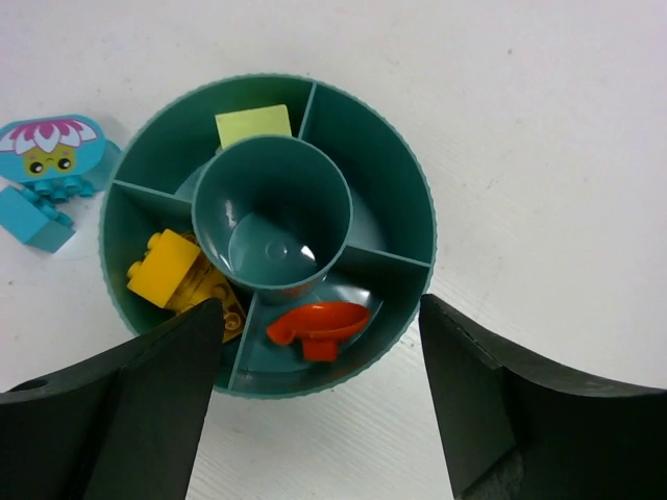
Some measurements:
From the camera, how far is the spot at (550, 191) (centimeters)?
The spot at (550, 191) is at a depth of 31.1 centimeters.

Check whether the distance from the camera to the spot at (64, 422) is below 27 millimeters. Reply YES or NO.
NO

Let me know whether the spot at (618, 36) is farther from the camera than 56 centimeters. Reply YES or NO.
NO

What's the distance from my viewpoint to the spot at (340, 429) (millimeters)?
From the lens, the spot at (340, 429) is about 261 millimeters away.

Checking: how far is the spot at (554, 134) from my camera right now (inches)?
In camera coordinates, the spot at (554, 134) has a depth of 12.6 inches.

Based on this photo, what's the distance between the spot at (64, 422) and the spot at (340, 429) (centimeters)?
Going straight from the spot at (64, 422) to the spot at (340, 429) covers 22.1 centimeters.

